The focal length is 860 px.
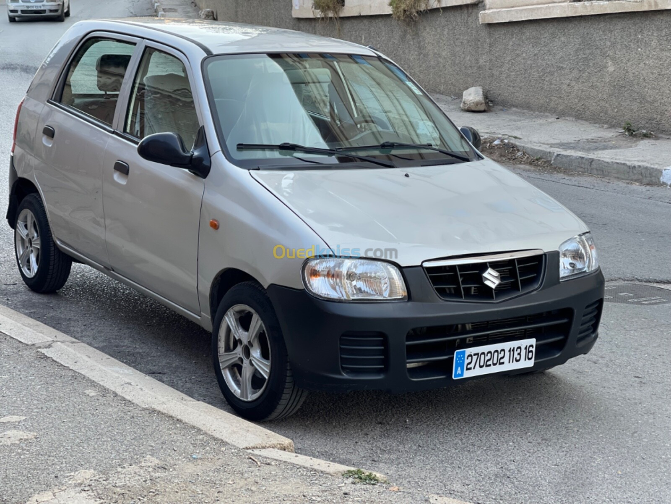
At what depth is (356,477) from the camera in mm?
3311

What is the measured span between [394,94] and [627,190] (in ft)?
18.3

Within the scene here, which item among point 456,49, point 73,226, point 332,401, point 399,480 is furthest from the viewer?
point 456,49

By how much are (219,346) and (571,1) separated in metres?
11.0

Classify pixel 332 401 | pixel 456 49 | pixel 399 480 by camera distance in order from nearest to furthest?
pixel 399 480 → pixel 332 401 → pixel 456 49

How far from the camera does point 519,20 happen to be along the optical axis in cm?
1437

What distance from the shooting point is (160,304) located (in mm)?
6004

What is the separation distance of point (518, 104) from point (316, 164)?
11024mm

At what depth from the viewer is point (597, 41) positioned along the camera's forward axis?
13.0 m

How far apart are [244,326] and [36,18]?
31.6 meters

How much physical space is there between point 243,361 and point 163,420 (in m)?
0.57

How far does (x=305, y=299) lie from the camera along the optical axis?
367 cm

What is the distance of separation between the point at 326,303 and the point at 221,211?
82 cm

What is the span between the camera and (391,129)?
191 inches

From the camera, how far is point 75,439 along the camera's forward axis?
349 centimetres

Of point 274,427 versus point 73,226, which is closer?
point 274,427

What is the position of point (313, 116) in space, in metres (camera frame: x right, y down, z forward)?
(-0.12, -0.73, 4.66)

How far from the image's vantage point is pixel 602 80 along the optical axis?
1298 cm

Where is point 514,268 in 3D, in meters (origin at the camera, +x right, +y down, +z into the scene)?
(0.80, 0.07, 3.85)

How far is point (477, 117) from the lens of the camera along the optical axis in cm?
1448

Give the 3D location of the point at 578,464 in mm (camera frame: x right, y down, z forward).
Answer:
(1057, 922, 3748)

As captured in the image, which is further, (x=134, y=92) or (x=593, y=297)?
(x=134, y=92)

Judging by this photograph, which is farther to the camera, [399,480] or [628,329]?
[628,329]
